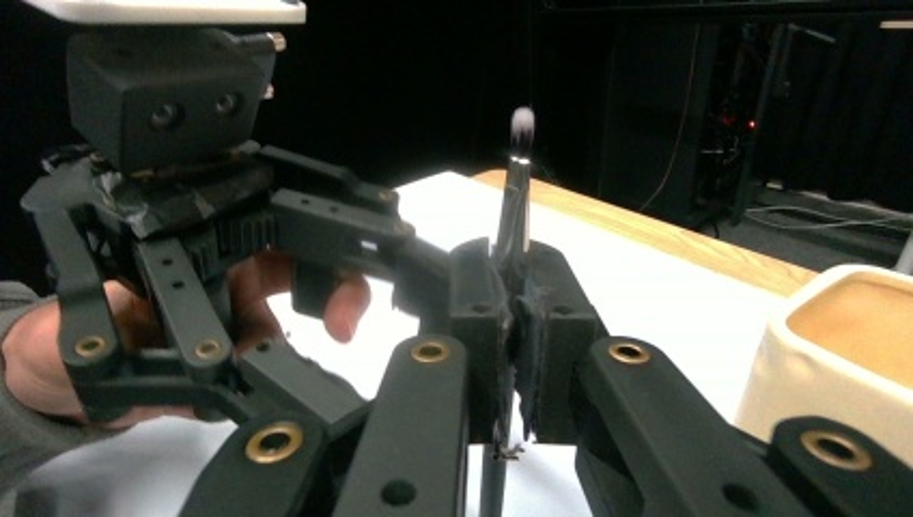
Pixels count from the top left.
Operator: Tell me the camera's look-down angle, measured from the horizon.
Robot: 30 deg
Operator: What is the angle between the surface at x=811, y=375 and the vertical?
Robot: 5 deg
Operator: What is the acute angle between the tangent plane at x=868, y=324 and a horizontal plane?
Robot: 89 deg
